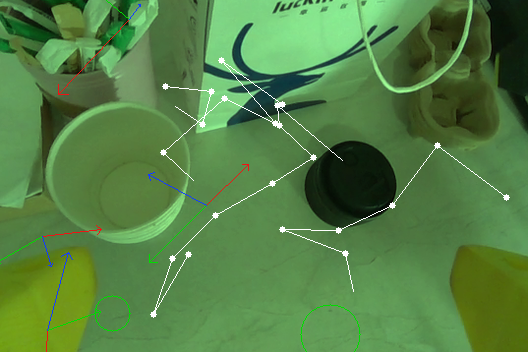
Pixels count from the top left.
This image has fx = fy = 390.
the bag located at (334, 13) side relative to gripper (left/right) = right
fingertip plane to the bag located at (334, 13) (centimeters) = 24
